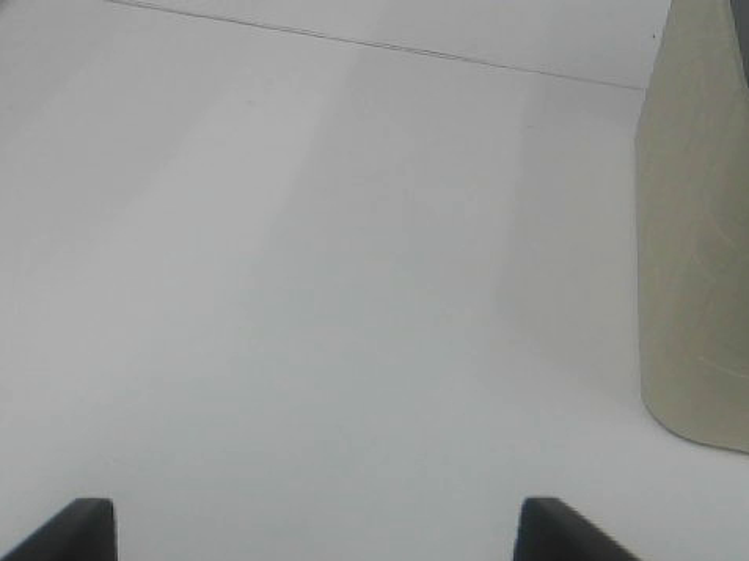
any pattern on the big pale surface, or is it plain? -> plain, no printed pattern
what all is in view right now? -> A pale flat surface, part of a beige object with a rounded corner at the right, and two dark gripper tips at the bottom.
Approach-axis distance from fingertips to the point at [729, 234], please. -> 230mm
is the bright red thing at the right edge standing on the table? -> it's beige, not red
